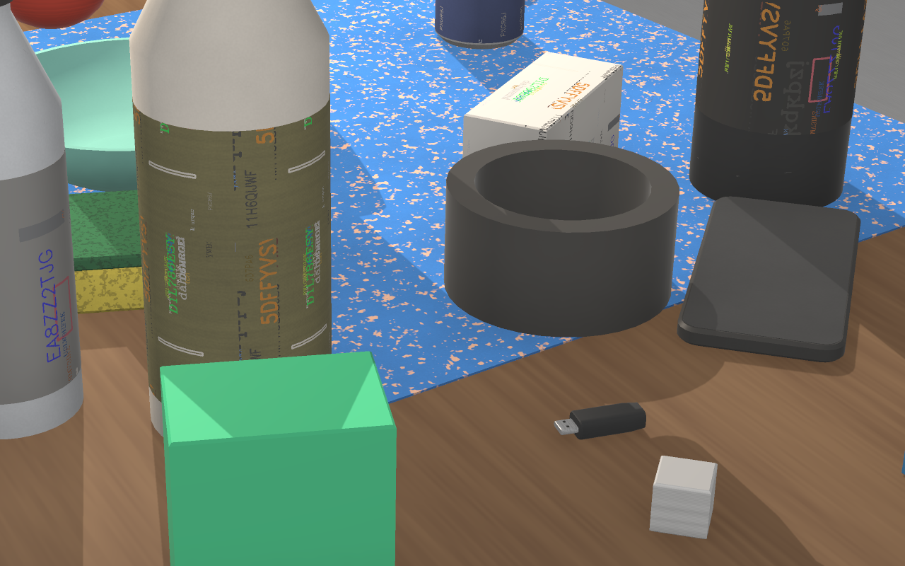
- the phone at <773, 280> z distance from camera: 80.9 cm.
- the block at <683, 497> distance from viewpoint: 64.0 cm.
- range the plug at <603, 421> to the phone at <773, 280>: 14.5 cm.
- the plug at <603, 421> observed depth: 70.2 cm.
